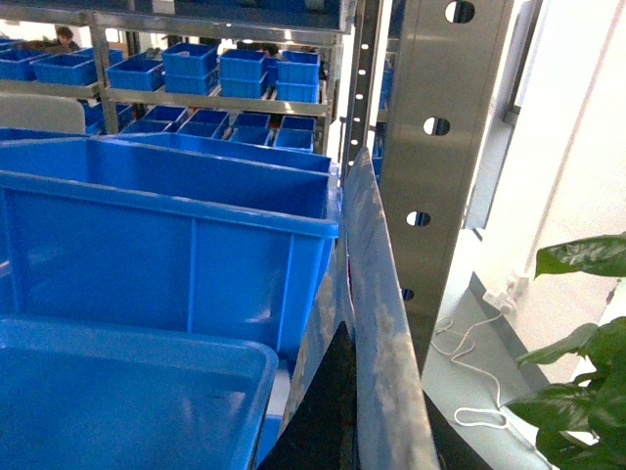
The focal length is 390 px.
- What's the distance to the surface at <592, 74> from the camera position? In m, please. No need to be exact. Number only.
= 1.18
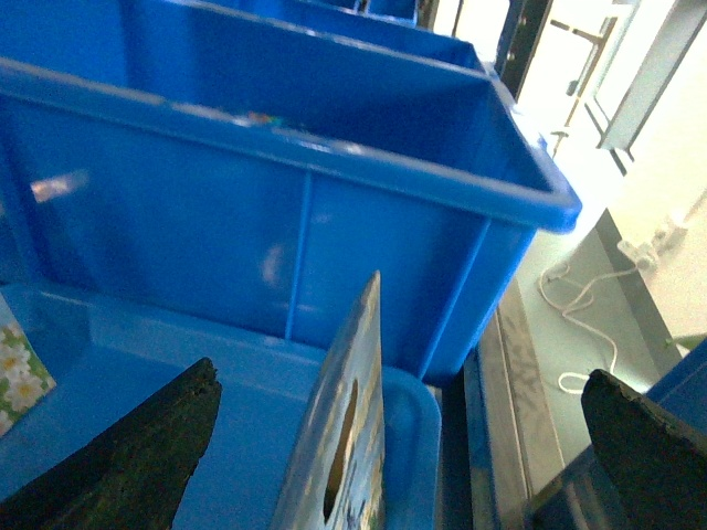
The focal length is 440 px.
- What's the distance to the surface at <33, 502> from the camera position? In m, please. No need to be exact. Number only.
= 0.06
